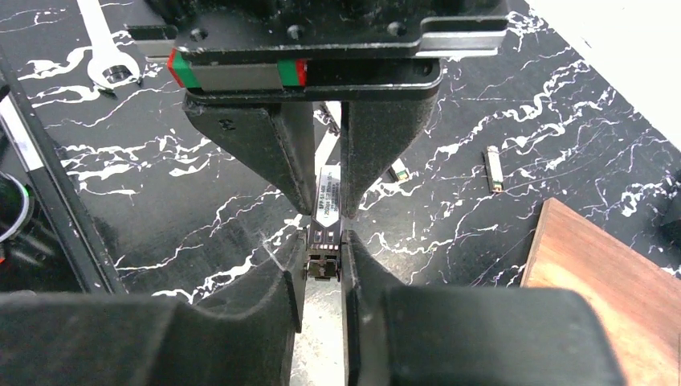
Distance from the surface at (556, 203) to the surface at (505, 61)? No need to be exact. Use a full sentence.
The distance of the surface at (505, 61) from the surface at (556, 203) is about 23 centimeters.
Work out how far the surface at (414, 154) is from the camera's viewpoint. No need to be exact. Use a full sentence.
In this image, the depth of the surface at (414, 154) is roughly 39 centimeters.
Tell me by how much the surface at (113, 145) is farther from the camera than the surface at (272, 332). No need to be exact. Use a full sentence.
The depth gap between the surface at (272, 332) and the farther surface at (113, 145) is 24 centimeters.
